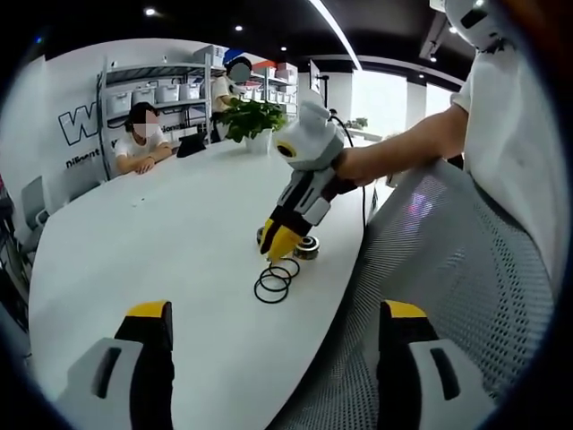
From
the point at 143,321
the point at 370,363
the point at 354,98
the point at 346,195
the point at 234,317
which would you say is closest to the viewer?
the point at 143,321

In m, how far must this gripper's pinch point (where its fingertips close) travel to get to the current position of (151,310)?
0.085

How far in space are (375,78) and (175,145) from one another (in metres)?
5.536

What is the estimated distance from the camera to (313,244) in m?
0.284

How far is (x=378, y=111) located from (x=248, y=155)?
17.605 feet

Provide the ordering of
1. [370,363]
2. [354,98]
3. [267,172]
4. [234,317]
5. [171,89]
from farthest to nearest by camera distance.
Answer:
[354,98] > [171,89] > [267,172] > [234,317] > [370,363]

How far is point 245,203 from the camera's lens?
438mm

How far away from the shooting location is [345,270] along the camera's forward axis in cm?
26.1

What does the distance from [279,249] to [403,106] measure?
6068mm

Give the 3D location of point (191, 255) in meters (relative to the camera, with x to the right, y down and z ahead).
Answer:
(-0.149, 0.062, 0.280)

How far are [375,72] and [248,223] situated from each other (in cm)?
622.0

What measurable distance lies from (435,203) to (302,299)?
0.714 ft

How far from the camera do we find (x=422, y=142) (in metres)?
0.222

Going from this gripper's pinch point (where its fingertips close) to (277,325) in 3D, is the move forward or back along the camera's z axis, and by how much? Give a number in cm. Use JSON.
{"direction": "forward", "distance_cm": 7.2}

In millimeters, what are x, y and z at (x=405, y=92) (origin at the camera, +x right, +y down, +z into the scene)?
(3577, -3641, 3721)

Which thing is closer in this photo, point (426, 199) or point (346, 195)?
point (426, 199)

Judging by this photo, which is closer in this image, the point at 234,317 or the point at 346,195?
the point at 234,317

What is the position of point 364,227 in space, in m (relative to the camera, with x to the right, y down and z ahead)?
(0.162, 0.020, 0.348)

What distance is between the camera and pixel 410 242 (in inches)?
8.01

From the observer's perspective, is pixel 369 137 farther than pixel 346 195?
Yes

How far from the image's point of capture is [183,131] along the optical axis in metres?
2.292

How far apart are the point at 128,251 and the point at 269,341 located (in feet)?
1.020

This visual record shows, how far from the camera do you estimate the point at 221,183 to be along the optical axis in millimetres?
556

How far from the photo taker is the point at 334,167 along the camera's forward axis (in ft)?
0.765

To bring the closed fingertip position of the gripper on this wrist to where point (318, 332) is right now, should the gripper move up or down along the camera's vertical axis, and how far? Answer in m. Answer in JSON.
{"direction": "down", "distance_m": 0.068}

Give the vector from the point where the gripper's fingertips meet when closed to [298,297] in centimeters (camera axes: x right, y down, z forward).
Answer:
(1.7, 4.2, 10.6)

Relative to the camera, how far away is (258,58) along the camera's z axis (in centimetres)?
333.9
